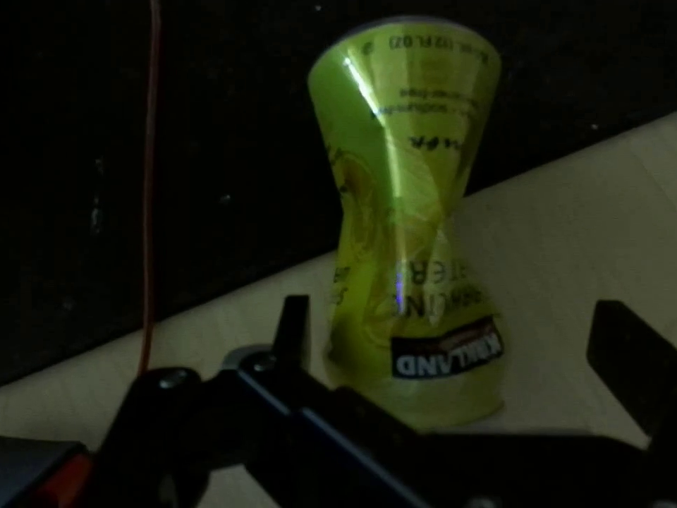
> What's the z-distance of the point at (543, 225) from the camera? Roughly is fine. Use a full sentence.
From the lens, the point at (543, 225) is about 209 mm away.
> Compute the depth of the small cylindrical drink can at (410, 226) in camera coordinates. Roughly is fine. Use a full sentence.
As far as I can tell, the small cylindrical drink can at (410, 226) is 132 mm from the camera.
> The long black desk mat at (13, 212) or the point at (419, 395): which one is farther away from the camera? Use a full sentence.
Given the long black desk mat at (13, 212) and the point at (419, 395), the farther one from the lens is the long black desk mat at (13, 212).
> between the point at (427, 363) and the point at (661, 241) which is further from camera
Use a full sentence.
Comparing how far the point at (427, 363) and the point at (661, 241) are from the camera, the farther is the point at (661, 241).
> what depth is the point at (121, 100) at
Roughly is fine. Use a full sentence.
As far as I can tell, the point at (121, 100) is 214 mm from the camera.
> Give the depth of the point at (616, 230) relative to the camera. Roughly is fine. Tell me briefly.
The point at (616, 230) sits 208 mm from the camera.
